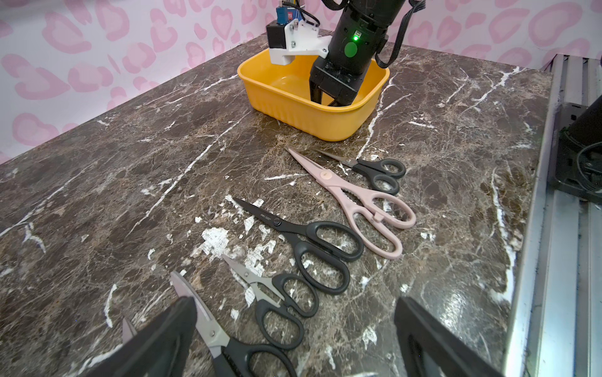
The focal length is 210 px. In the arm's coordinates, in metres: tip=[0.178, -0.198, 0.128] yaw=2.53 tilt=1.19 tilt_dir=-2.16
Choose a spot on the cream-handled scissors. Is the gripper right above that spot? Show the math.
Cream-handled scissors: at (327, 178)
Where the gripper would land: (300, 343)
Offset right in the picture ≈ 0.040 m
Offset up in the picture ≈ 0.172 m
Picture right, in the arm's axes = (cos(yaw), sin(yaw)) = (cos(2.53), sin(2.53)) = (-0.819, 0.574)
Picture up, in the arm's axes = (-sin(yaw), cos(yaw)) = (-0.574, -0.819)
Move = offset right * picture right + offset up * picture up = 0.040 * (-0.819, 0.574) + 0.172 * (-0.574, -0.819) = (-0.131, -0.118) m
New position = tip + move = (0.178, -0.198) + (-0.131, -0.118) = (0.047, -0.316) m
Distance to move = sqrt((-0.131)^2 + (-0.118)^2) = 0.176 m
Lined up (within 0.02 m)? 0.176 >= 0.02, so no
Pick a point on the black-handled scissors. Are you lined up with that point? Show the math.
Black-handled scissors: at (373, 169)
Where the gripper would land: (300, 343)
Offset right in the picture ≈ 0.106 m
Offset up in the picture ≈ 0.188 m
Picture right, in the arm's axes = (cos(yaw), sin(yaw)) = (cos(2.53), sin(2.53)) = (-0.819, 0.574)
Picture up, in the arm's axes = (-sin(yaw), cos(yaw)) = (-0.574, -0.819)
Move = offset right * picture right + offset up * picture up = 0.106 * (-0.819, 0.574) + 0.188 * (-0.574, -0.819) = (-0.195, -0.093) m
New position = tip + move = (0.178, -0.198) + (-0.195, -0.093) = (-0.017, -0.291) m
Distance to move = sqrt((-0.195)^2 + (-0.093)^2) = 0.216 m
Lined up (within 0.02 m)? 0.216 >= 0.02, so no
